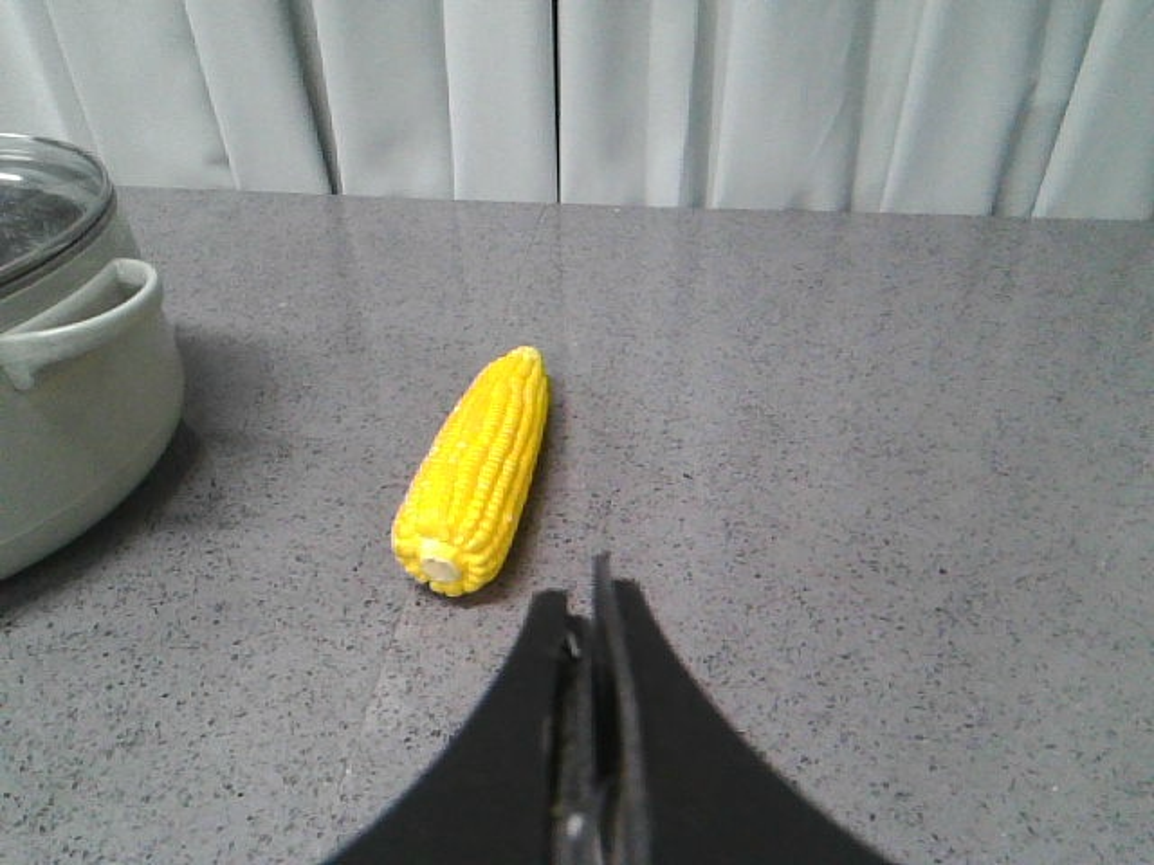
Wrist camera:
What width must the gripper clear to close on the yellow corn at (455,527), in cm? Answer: 4.8 cm.
